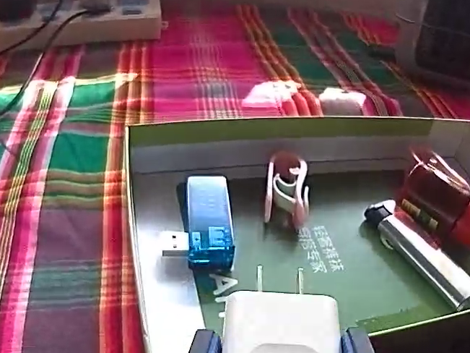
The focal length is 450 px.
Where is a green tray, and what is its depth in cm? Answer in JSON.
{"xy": [351, 129], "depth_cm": 27.5}
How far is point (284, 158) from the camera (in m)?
0.25
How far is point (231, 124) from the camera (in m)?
0.25
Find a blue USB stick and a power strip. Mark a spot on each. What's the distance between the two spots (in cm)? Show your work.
Blue USB stick: at (210, 221), depth: about 21.3 cm
Power strip: at (48, 28), depth: about 35.2 cm
Offset in the image plane: about 26.1 cm
Depth offset = 35.2 - 21.3 = 13.9 cm
Distance = sqrt(offset in the image plane^2 + depth offset^2) = sqrt(26.1^2 + 13.9^2) = 29.6 cm
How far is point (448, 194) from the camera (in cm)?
23.9
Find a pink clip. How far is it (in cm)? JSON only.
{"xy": [287, 191], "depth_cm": 24.3}
